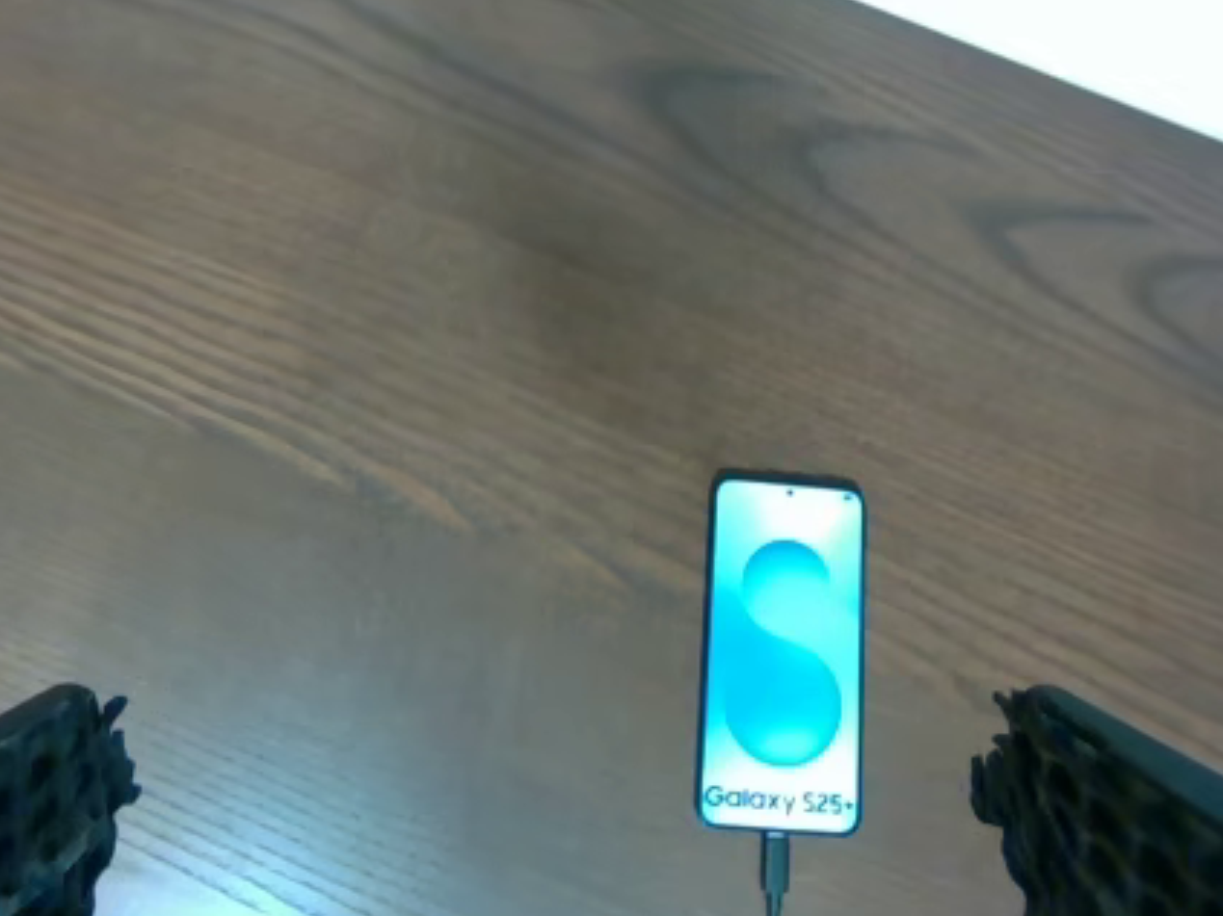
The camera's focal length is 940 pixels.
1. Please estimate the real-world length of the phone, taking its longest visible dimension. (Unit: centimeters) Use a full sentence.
Tip to tip, the phone measures about 16.2 cm.
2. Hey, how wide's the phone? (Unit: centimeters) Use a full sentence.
Side to side, the width of the phone is about 7.5 cm.
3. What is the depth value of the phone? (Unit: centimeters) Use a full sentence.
The distance from the camera to the phone is 44.6 cm.
